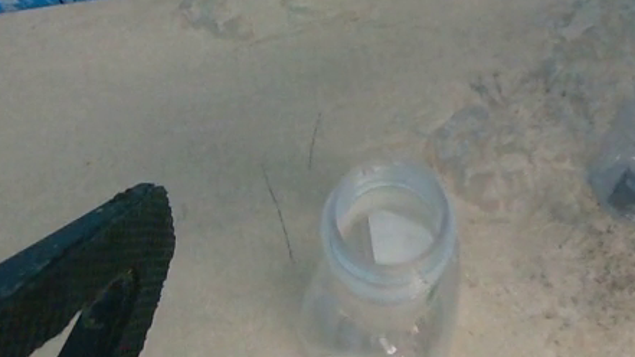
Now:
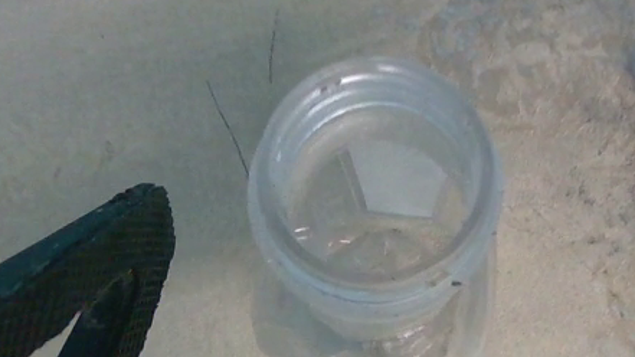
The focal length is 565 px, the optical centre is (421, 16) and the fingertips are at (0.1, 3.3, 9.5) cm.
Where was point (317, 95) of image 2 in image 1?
[359, 176]
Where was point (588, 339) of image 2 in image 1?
out of view
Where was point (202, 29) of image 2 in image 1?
[261, 123]
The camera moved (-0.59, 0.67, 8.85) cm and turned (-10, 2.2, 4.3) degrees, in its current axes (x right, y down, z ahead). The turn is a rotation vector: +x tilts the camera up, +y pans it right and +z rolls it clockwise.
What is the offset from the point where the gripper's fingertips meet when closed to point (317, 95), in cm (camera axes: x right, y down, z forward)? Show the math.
In image 1: (359, 176)
Lens distortion: small
With the camera's turn undone = (359, 176) rotated by (10, -2.2, -4.3) degrees = (348, 79)
Shift in x = 348 − 317 = 31 px
Pixels from centre = 348 − 421 = -73 px
Depth = (focal length × move right − pixels from centre × move ahead) ÷ shift = (565 × (-0.59) − (-73) × 8.85) ÷ 31 = (-333.35 − (-646.05)) ÷ 31 = 312.7 ÷ 31 = 10.1 cm
Right of the camera = (x − centre x) × depth ÷ focal length = (317 − 421) × 10.1 ÷ 565 = -1.9 cm
Down from the camera = (y − centre y) × depth ÷ focal length = (95 − 16) × 10.1 ÷ 565 = 1.4 cm
From the fingertips = (right, down, depth) − fingertips = (-1.9, 1.4, 10.1) − (0.1, 3.3, 9.5) = (-2.0, -1.9, 0.6) cm
Is that point where the fingertips would close? maybe
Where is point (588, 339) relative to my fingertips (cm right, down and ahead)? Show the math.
In image 1: out of view, so can't triangulate
Depth by eye ≈ 21.1 cm
Right of the camera ≈ 6.3 cm
Down from the camera ≈ 12.2 cm
From the fingertips = (right, down, depth) − fingertips = (6.3, 12.2, 21.1) − (0.1, 3.3, 9.5) = (6.2, 8.9, 11.6) cm
Is that point where the fingertips would close? no
